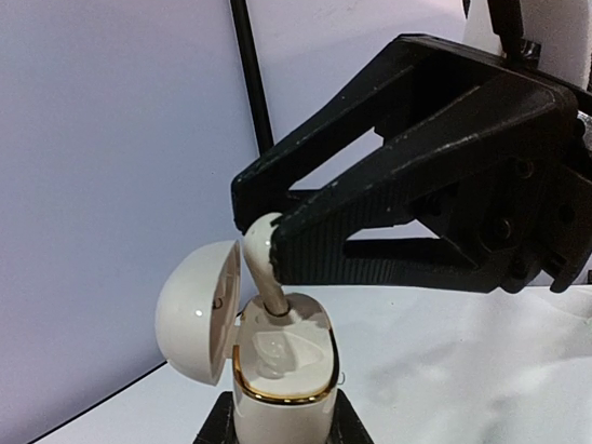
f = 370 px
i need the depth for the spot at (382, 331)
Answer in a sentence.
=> The spot at (382, 331) appears at a camera distance of 601 mm.
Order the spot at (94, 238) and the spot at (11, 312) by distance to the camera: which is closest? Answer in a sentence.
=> In the depth comparison of the spot at (94, 238) and the spot at (11, 312), the closer one is the spot at (11, 312).
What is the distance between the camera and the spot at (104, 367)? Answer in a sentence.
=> Looking through the camera, the spot at (104, 367) is about 542 mm away.
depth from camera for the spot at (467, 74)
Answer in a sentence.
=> Looking through the camera, the spot at (467, 74) is about 101 mm away.
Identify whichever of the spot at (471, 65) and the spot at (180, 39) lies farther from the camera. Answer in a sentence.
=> In this photo, of the spot at (471, 65) and the spot at (180, 39), the more distant one is the spot at (180, 39).
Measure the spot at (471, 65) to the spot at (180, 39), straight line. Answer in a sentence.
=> The estimated distance from the spot at (180, 39) to the spot at (471, 65) is 740 mm.
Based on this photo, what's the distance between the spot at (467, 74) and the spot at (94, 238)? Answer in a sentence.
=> The real-world distance between the spot at (467, 74) and the spot at (94, 238) is approximately 588 mm.
